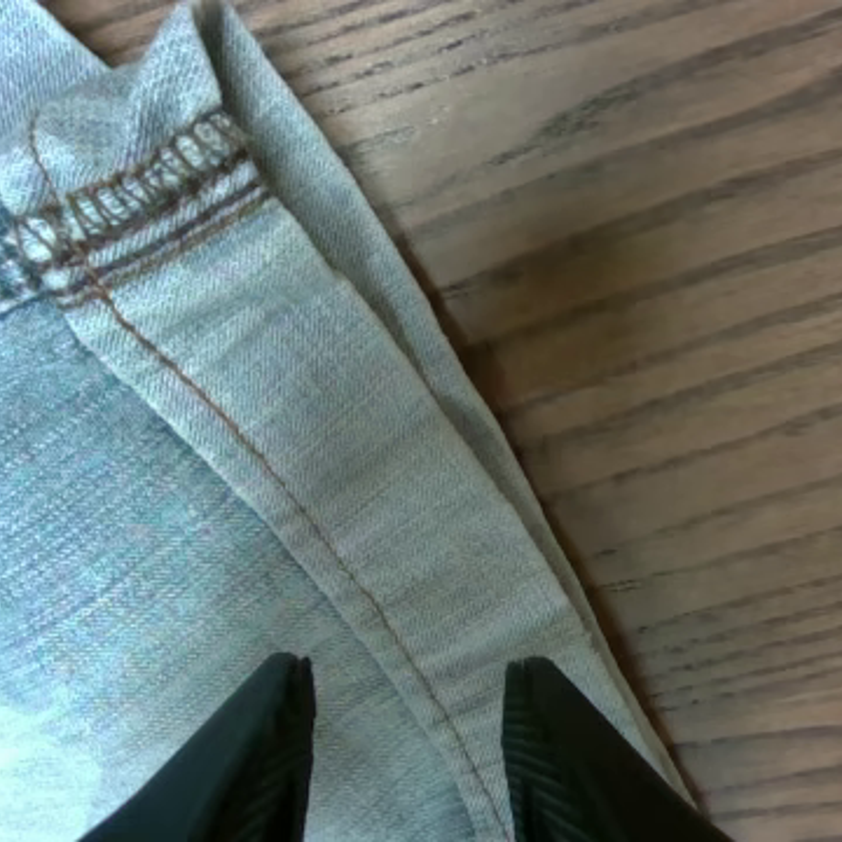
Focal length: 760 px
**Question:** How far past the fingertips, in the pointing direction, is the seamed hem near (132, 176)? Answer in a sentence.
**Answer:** In the pointing direction, the distance still to close between the jaws and the seamed hem near (132, 176) is 5 cm.

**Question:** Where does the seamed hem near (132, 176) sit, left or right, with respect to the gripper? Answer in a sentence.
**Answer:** In the photo, the seamed hem near (132, 176) is found to the left of the gripper.

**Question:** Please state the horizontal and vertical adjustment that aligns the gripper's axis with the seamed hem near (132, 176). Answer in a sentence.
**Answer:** The gripper should go 4 cm to the left and 6 cm up.

